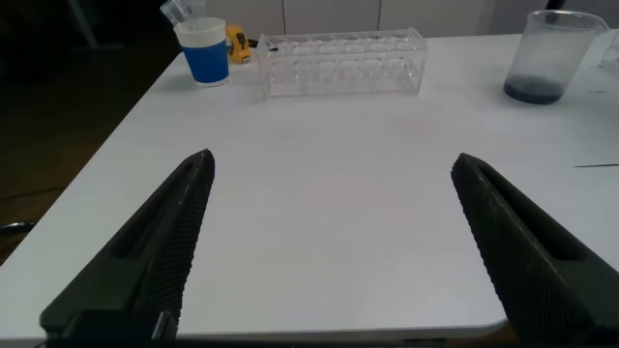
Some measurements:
> Tell me if the blue-banded paper cup near x=203, y=40 would slide into a 35 mm opening without touching the sides. Return JSON.
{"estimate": false}
> Give me the depth of the blue-banded paper cup near x=203, y=40. Use mm. Roughly is fine. Return JSON.
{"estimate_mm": 464}
> Longest side of the blue-banded paper cup near x=203, y=40 — how long? Use mm. Roughly is fine. Return JSON.
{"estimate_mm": 106}
